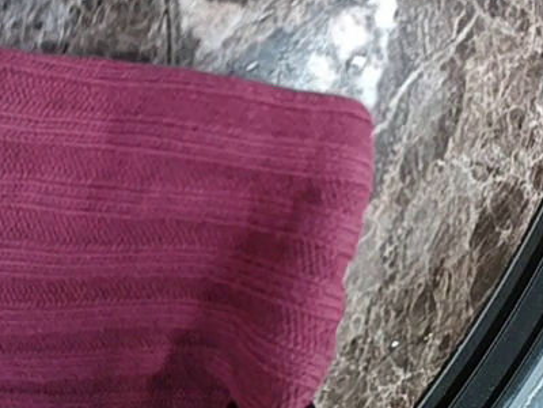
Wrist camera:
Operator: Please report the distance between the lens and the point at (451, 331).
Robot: 144 mm, roughly.
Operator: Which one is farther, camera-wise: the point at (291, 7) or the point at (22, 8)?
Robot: The point at (291, 7) is further away.
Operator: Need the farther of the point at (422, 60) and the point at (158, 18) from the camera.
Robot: The point at (422, 60), by depth.
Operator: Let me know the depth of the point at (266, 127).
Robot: Somewhere near 90 mm.
